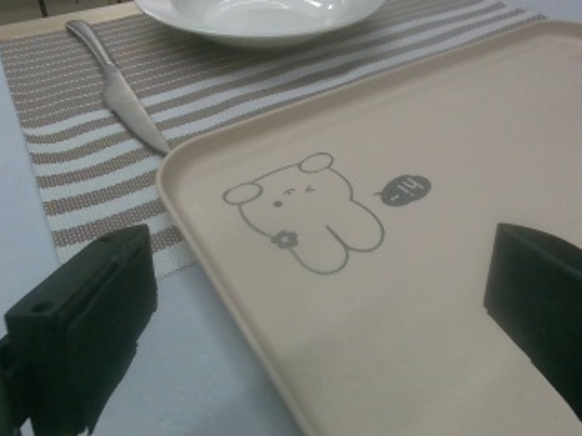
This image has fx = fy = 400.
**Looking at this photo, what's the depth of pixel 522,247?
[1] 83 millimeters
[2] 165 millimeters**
1

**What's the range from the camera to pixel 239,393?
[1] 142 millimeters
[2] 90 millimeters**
1

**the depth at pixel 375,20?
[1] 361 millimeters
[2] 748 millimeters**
1

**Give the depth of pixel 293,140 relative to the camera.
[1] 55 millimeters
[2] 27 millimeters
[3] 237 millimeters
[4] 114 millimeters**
3

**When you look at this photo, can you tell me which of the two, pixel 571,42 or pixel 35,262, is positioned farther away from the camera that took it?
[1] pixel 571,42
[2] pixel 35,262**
1

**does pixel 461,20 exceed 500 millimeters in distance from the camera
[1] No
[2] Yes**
1

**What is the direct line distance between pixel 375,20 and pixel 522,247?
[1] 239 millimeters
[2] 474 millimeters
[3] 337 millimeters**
3

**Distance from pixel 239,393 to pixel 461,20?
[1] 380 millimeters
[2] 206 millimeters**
1

